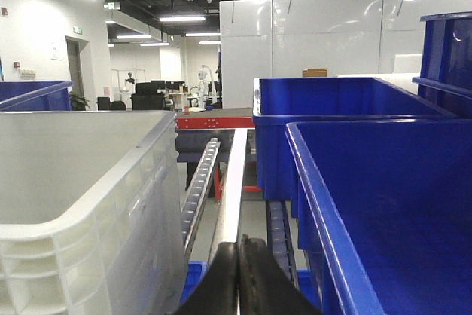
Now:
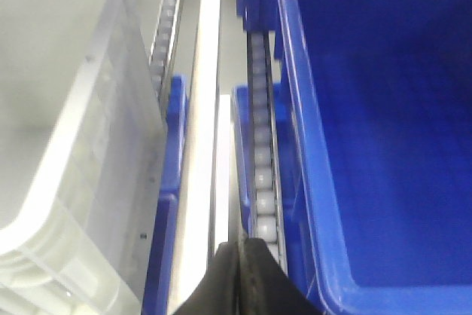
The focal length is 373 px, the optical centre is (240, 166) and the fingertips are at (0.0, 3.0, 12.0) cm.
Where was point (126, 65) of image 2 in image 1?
[162, 175]
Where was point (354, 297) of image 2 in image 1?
out of view
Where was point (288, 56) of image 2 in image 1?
[302, 175]
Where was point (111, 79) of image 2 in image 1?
[151, 174]
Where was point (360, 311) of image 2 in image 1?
out of view
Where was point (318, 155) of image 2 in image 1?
[337, 227]
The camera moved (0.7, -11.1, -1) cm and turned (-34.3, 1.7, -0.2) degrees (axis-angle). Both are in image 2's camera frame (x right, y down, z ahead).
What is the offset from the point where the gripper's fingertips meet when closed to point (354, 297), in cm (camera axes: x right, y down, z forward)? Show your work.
Same point in image 1: out of view, so can't triangulate
Depth: about 20.8 cm
Right of the camera = (x - centre x) * depth / focal length = (354 - 240) * 20.8 / 373 = 6.4 cm
Down from the camera = (y - centre y) * depth / focal length = (297 - 166) * 20.8 / 373 = 7.3 cm
Offset = (right, down, depth) - fingertips = (6.4, 7.3, 20.8) - (0.0, 3.0, 12.0) = (6.4, 4.3, 8.8) cm
Between the fingers? no
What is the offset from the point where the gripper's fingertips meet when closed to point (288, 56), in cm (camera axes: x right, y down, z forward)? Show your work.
Same point in image 1: (302, 175)
Lens distortion: small
With the camera's turn undone = (302, 175) rotated by (34.3, -1.7, 0.2) degrees = (301, -75)
Parallax in y = -75 - 56 = -131 px
Pixels from centre = -75 - 166 = -241 px
Depth = (focal length * move down - pixels from centre * move ahead) / parallax = (373 * (-11.1) - (-241) * (-1)) / (-131) = (-4140.3 - 241) / (-131) = -4381.3 / (-131) = 33.4 cm
Right of the camera = (x - centre x) * depth / focal length = (288 - 240) * 33.4 / 373 = 4.3 cm
Down from the camera = (y - centre y) * depth / focal length = (56 - 166) * 33.4 / 373 = -9.8 cm
Offset = (right, down, depth) - fingertips = (4.3, -9.8, 33.4) - (0.0, 3.0, 12.0) = (4.3, -12.8, 21.4) cm
Between the fingers? no
